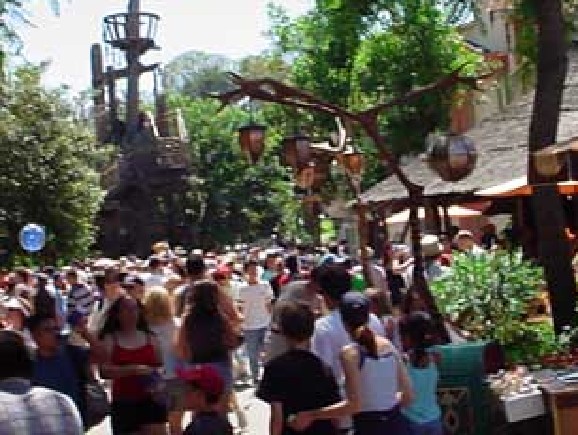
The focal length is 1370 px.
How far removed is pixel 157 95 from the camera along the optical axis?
61.5 meters

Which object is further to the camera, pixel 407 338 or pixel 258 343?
pixel 258 343

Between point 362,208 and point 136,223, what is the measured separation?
133 ft

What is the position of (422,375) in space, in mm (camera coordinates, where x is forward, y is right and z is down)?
(8614, 833, 984)

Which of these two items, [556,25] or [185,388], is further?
[556,25]

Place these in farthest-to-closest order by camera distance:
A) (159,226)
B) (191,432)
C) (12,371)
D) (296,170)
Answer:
(159,226)
(296,170)
(191,432)
(12,371)

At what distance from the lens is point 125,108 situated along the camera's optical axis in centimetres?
6149

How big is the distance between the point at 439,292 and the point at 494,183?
14229mm

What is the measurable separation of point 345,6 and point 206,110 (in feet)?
178

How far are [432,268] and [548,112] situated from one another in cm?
459

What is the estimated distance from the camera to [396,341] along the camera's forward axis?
31.7 ft

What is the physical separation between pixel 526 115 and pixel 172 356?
1882 centimetres

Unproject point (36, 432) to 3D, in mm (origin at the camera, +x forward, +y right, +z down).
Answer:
(4617, -844, 717)

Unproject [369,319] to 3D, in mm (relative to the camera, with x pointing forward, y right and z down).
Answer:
(7805, 458, 574)

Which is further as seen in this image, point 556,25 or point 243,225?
point 243,225

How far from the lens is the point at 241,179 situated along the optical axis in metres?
61.0

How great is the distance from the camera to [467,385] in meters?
9.61

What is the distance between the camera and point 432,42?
1562 inches

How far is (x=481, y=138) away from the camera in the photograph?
28.8m

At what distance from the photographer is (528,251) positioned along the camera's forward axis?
23.6 m

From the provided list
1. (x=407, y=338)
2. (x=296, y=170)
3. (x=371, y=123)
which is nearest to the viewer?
(x=407, y=338)

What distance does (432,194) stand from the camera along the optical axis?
26846mm

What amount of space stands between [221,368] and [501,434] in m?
2.02
